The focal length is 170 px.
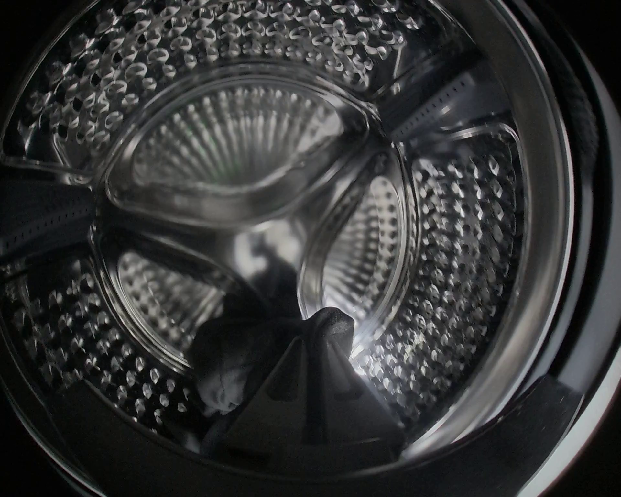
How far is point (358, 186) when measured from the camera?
0.217 meters

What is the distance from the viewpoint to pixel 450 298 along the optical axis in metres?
0.191

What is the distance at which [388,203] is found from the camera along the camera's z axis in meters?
0.270

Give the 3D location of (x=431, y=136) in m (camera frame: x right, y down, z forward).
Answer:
(0.160, -0.146, 0.165)

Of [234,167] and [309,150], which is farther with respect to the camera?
[309,150]

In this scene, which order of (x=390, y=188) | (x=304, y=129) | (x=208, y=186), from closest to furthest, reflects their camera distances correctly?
(x=208, y=186) → (x=304, y=129) → (x=390, y=188)

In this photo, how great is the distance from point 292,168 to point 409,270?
0.824ft

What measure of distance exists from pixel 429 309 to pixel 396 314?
63mm

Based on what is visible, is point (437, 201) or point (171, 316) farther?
point (437, 201)

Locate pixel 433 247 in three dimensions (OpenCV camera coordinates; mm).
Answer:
(195, -1, 230)

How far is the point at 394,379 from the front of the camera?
0.199 metres

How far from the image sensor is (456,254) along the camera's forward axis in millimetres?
191

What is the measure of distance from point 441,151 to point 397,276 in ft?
0.696

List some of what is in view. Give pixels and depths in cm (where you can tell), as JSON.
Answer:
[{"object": "steel drum", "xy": [453, 226], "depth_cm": 19.1}, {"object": "dark garment", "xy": [225, 362]}]

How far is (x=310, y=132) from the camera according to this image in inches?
7.61

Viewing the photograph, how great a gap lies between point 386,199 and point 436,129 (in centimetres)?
13.6

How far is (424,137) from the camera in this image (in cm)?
17.1

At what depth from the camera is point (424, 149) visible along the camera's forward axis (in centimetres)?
19.1
